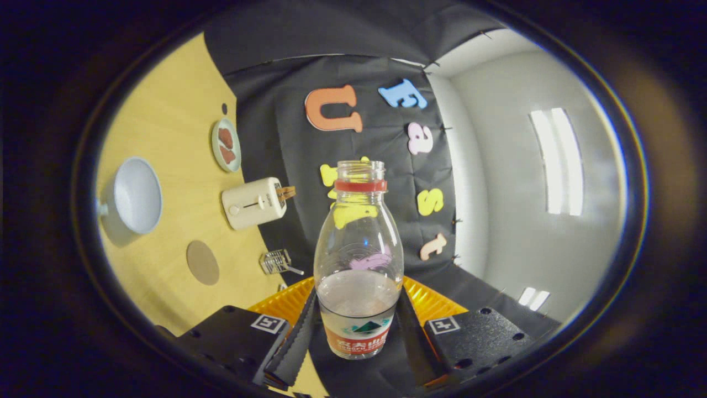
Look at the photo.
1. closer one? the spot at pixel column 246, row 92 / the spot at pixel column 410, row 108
spot at pixel column 246, row 92
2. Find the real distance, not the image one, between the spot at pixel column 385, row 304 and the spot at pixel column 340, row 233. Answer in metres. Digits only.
0.059
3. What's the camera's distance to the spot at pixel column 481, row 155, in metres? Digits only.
1.637
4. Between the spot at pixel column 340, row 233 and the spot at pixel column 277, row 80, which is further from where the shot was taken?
spot at pixel column 277, row 80
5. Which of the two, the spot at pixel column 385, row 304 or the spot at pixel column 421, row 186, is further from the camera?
spot at pixel column 421, row 186
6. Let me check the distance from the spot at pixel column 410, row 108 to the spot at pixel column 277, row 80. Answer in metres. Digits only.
0.861
